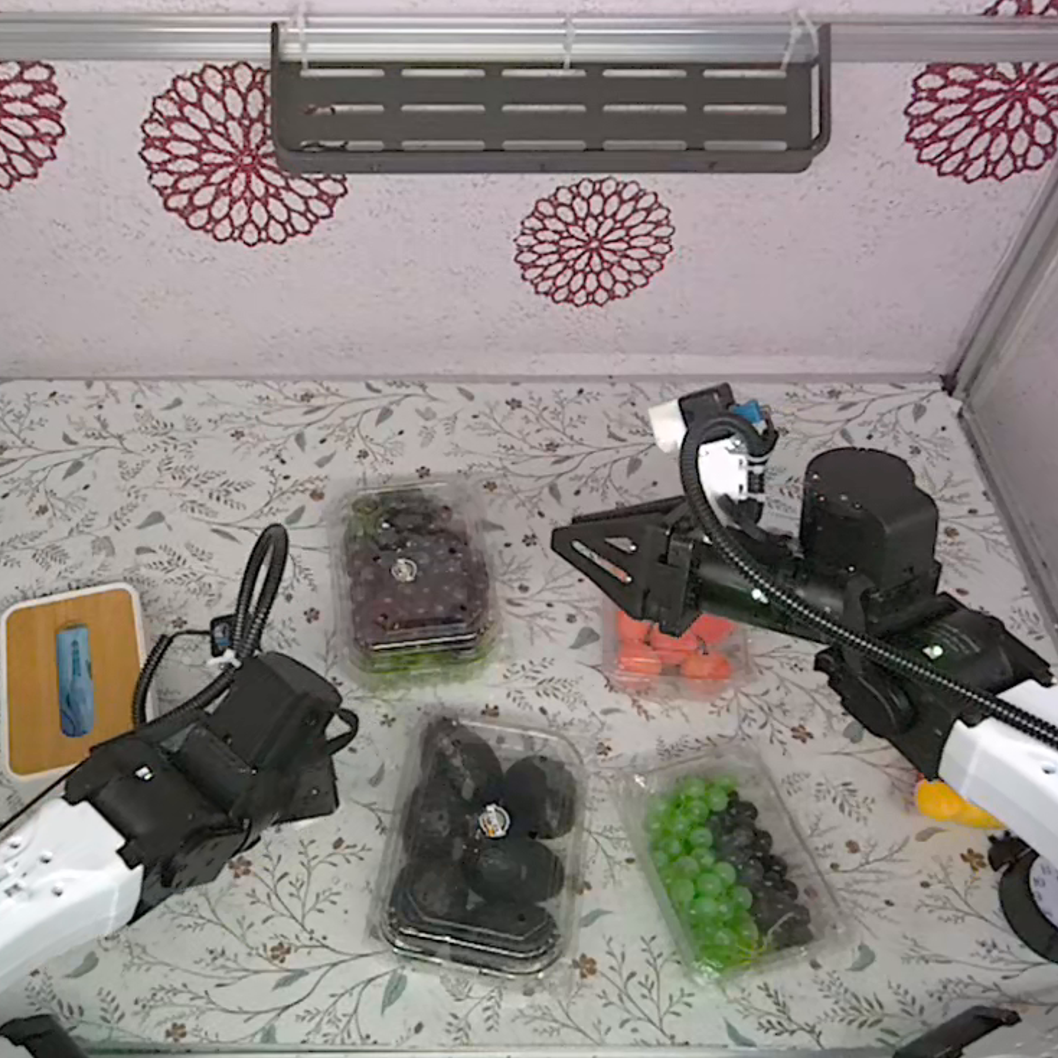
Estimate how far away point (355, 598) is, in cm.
99.1
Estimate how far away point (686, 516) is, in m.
0.66
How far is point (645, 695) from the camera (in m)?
0.98
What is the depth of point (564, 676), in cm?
99.9
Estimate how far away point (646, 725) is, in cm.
96.7
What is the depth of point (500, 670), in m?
1.00
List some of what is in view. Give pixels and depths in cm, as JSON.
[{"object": "clear box purple grapes", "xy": [417, 568], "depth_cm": 96.9}, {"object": "clear box green grapes blueberries", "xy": [738, 879], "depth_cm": 83.2}]
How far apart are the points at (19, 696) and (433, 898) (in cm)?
39.4
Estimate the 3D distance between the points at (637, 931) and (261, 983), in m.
0.30
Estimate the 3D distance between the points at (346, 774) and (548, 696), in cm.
19.8
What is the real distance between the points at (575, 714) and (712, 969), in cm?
25.6
